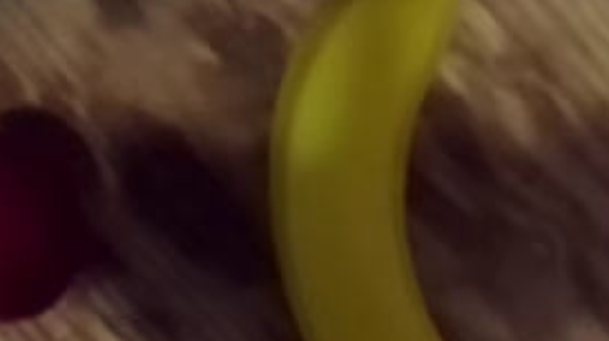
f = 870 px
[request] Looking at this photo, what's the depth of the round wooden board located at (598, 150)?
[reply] 223 mm.
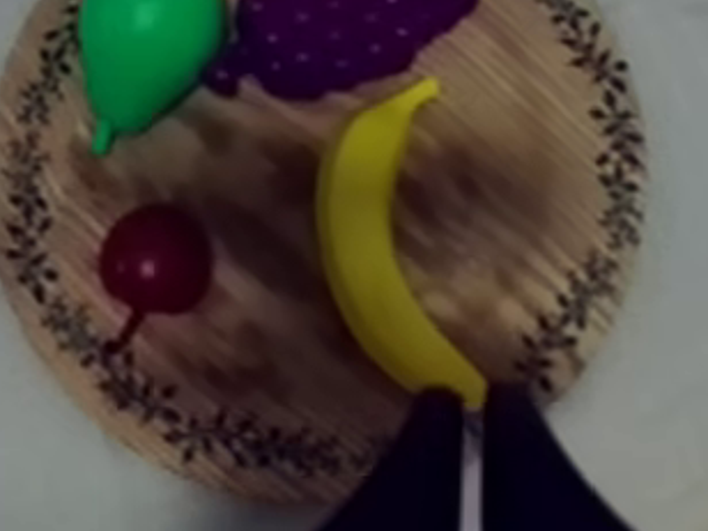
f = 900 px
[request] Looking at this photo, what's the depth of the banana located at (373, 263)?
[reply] 365 mm.
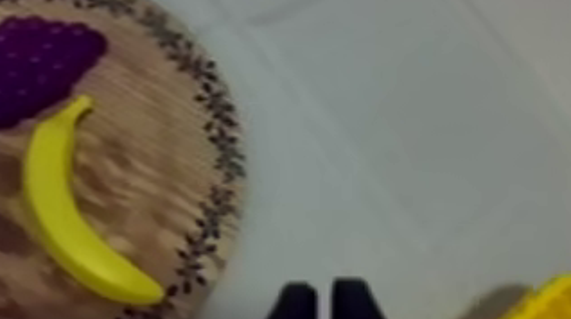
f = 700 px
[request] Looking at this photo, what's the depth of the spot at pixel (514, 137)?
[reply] 560 mm.
